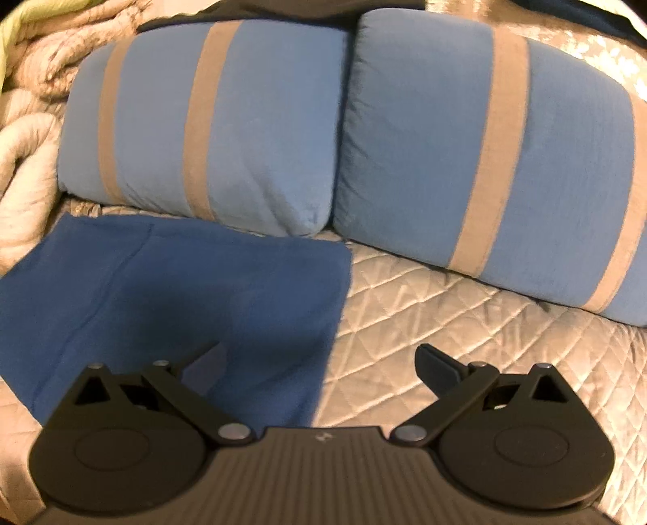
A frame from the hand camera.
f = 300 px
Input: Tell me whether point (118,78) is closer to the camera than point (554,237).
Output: No
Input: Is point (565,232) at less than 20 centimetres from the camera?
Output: No
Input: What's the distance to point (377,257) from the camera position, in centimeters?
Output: About 38.6 centimetres
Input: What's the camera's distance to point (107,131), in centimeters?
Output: About 36.7 centimetres
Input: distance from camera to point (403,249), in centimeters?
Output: About 37.5 centimetres
